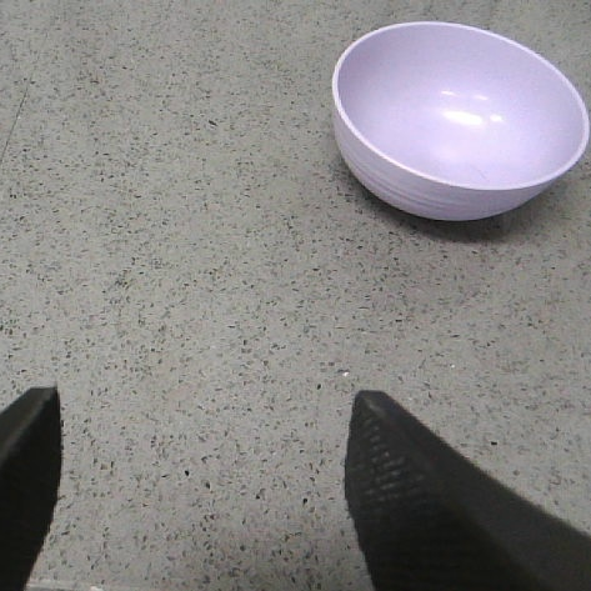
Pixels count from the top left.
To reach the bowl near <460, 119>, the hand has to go right.
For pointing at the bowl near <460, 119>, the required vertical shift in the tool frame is up.
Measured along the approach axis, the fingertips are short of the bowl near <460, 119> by 286 mm.
